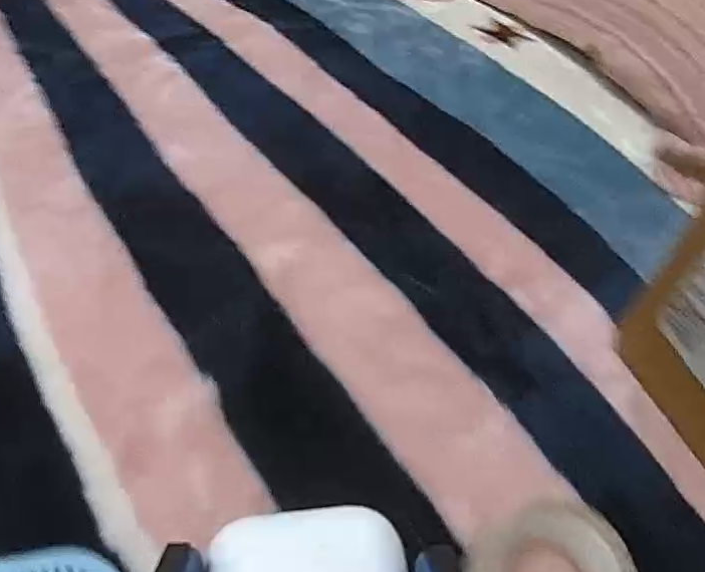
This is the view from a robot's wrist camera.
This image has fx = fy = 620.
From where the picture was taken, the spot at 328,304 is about 18 centimeters away.
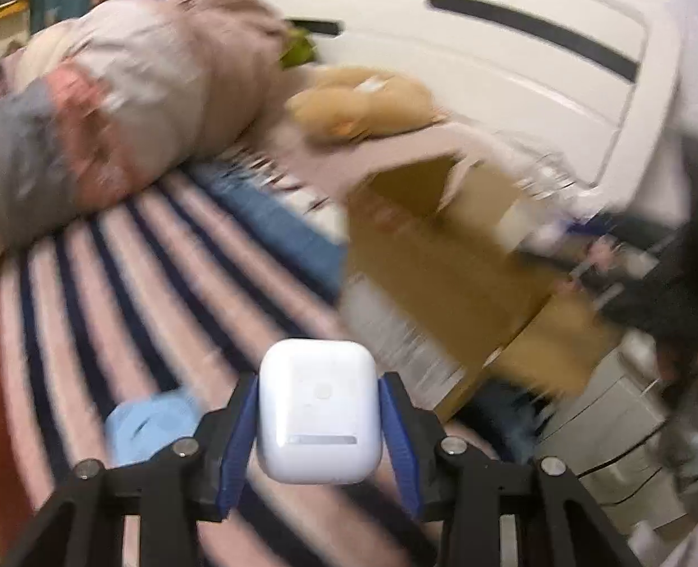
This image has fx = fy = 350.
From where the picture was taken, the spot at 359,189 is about 25 centimeters away.
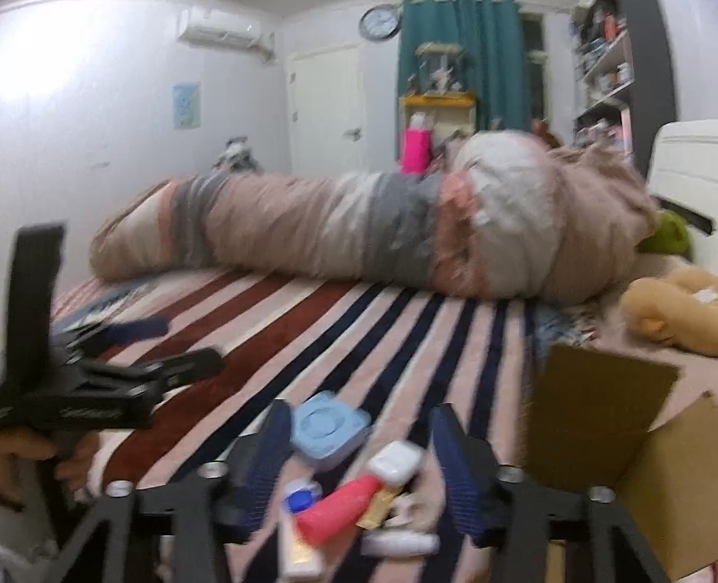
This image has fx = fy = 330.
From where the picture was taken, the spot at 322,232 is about 71 centimeters away.
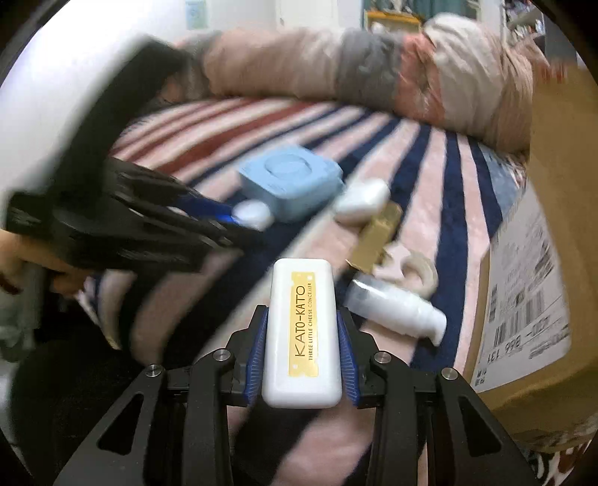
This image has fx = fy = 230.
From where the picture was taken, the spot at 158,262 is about 9 centimeters away.
